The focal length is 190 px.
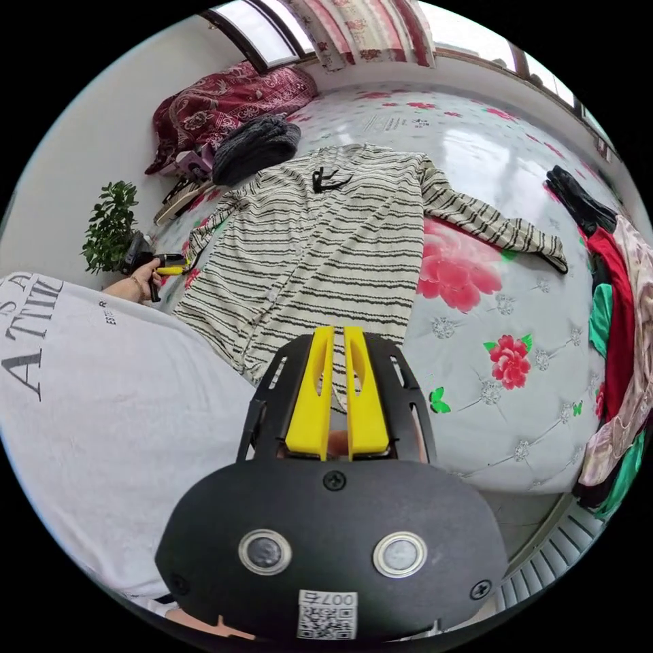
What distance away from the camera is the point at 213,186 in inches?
23.86

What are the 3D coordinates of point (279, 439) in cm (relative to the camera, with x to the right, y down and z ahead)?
(-1.8, 3.8, 6.1)

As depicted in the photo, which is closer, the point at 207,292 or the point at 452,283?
the point at 452,283

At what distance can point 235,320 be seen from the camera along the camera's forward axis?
1.088 feet

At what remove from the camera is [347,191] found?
1.068 ft

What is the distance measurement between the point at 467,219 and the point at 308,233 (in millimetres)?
299

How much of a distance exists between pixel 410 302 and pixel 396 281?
0.119ft

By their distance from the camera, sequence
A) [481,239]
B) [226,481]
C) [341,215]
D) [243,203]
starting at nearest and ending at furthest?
[226,481], [481,239], [341,215], [243,203]

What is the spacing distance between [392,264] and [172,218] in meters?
1.054

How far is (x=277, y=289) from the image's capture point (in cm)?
31.9

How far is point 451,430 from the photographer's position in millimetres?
196

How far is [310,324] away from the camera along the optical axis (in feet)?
0.966

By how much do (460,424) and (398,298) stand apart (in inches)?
7.45

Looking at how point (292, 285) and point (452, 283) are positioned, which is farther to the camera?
point (292, 285)

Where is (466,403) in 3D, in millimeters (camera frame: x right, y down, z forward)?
(180, 91, 198)

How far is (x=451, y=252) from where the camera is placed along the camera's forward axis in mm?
248

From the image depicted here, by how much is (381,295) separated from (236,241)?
14.54 inches

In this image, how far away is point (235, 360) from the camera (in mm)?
319

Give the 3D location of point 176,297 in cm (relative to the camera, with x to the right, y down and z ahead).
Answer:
(-44.7, -10.4, 45.1)

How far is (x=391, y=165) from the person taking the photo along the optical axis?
1.011 ft

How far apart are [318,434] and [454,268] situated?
297 millimetres

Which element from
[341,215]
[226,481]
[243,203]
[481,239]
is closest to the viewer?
[226,481]
